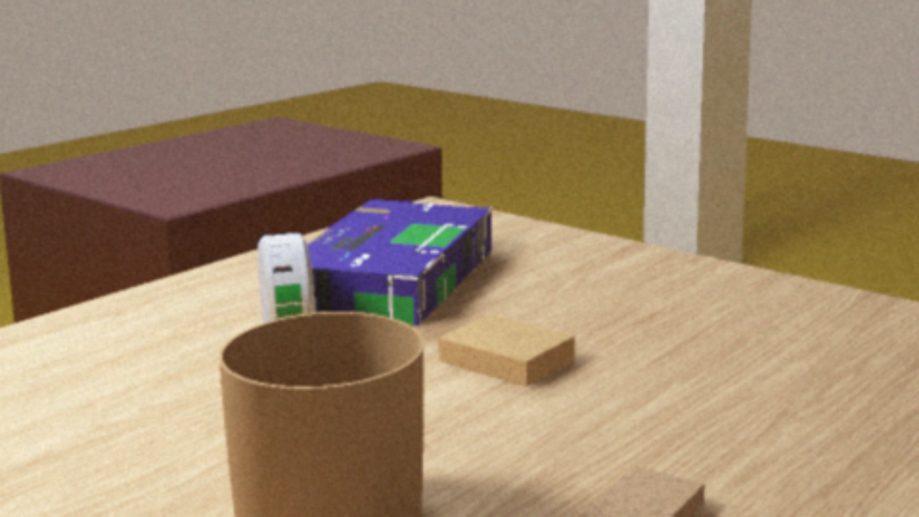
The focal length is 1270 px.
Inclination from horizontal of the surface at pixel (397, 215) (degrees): 0
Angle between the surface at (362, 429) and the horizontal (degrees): 89
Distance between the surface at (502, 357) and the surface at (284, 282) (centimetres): 18
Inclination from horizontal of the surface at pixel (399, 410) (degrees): 89
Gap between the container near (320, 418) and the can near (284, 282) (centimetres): 20
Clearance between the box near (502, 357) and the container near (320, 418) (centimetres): 16
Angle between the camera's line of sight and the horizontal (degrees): 18
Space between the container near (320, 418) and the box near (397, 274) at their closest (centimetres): 25
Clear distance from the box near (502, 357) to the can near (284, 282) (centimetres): 10
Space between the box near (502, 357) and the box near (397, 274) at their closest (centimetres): 6
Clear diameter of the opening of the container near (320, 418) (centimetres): 11
